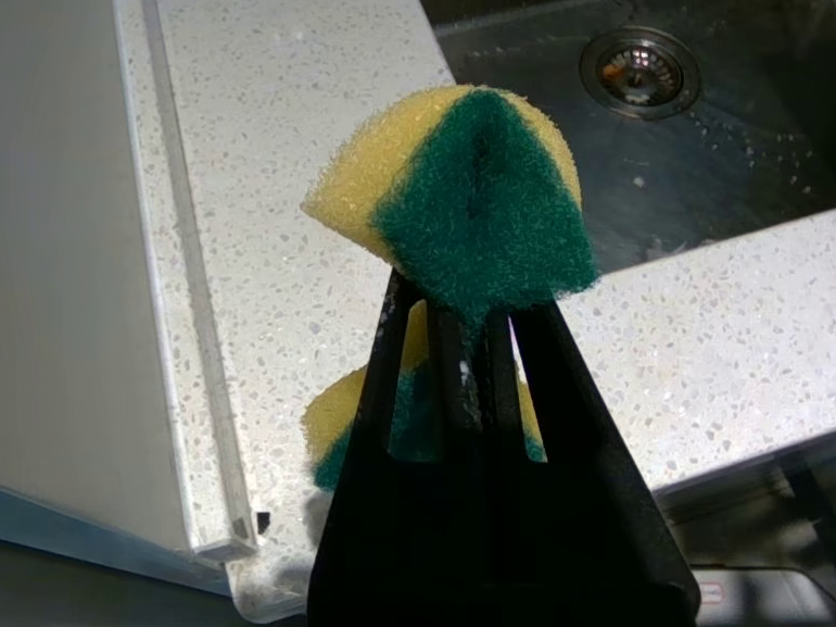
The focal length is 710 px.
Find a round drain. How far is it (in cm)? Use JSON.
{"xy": [641, 77], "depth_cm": 69.6}
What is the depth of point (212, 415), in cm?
30.3
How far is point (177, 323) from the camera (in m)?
0.322
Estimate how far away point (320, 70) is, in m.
0.412
